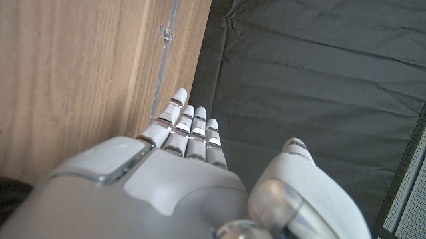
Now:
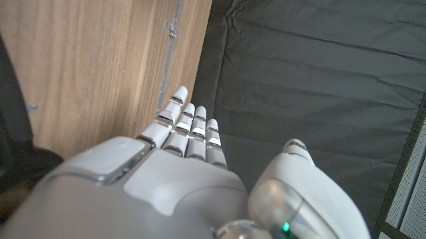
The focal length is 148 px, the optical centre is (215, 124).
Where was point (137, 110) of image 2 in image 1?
[127, 119]
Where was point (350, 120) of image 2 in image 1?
[350, 127]
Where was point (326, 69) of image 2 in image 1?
[327, 74]
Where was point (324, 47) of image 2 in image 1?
[325, 52]
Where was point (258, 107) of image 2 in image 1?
[257, 111]
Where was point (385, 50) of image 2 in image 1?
[387, 57]
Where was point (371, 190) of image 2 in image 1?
[369, 197]
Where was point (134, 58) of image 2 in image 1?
[123, 66]
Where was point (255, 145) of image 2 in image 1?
[253, 149]
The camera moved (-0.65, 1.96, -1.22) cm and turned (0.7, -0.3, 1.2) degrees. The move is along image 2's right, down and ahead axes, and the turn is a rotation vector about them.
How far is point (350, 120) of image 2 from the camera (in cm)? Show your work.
In image 1: (350, 127)
Lens distortion: small
With the camera's turn undone = (350, 127) rotated by (-0.7, 0.3, -1.2) degrees = (352, 126)
Shift in y = 126 − 120 = 6 px, too small to triangulate
Depth by eye ≈ 56.3 cm
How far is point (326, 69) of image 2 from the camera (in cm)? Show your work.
In image 1: (327, 74)
Lens distortion: small
With the camera's turn undone = (327, 74) rotated by (-0.7, 0.3, -1.2) degrees = (327, 73)
Shift in y = 73 − 69 = 4 px, too small to triangulate
Depth by eye ≈ 54.3 cm
